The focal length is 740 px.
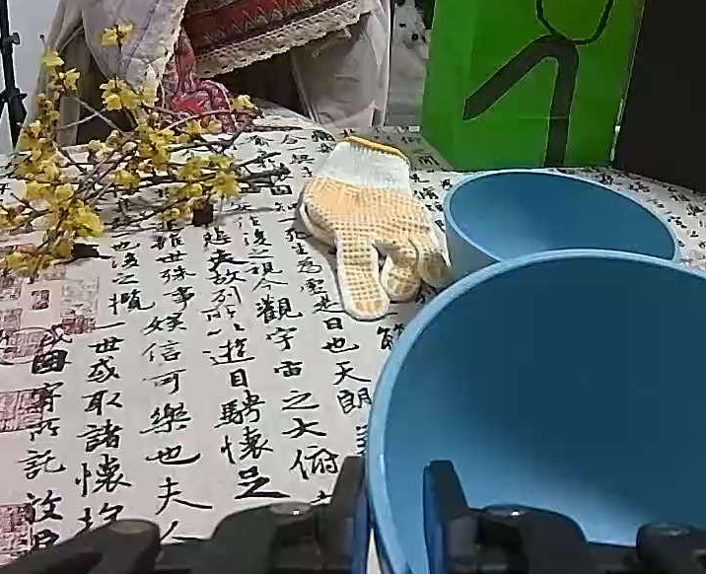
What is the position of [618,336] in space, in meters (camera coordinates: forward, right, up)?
(0.205, 0.077, -0.014)

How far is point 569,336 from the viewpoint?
0.670 ft

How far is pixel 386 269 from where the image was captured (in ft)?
1.688

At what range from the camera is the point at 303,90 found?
1.320 meters

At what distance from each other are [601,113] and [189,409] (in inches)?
20.06

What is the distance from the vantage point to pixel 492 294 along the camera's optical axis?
19.1 cm

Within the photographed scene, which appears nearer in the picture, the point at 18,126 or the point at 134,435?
the point at 134,435

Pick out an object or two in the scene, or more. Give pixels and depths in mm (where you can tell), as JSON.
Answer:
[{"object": "green bag", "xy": [536, 24], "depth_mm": 622}, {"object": "large blue bowl", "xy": [625, 408], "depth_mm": 210}, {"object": "medium blue bowl", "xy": [556, 221], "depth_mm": 518}, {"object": "yellow flower sprig", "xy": [112, 191]}, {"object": "knitted glove", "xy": [374, 241], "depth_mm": 532}]

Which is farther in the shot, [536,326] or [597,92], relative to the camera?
[597,92]

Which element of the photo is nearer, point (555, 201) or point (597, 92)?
point (555, 201)

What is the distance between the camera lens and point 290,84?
132.3 centimetres

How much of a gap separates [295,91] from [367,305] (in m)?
0.941

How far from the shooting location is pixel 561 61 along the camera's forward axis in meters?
0.650

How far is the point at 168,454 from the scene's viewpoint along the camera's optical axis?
1.209ft

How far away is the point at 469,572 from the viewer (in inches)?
3.77

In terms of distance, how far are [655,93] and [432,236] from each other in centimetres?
30.7

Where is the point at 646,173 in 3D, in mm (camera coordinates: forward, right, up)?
(711, 301, 118)

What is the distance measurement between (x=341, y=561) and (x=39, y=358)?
1.244ft
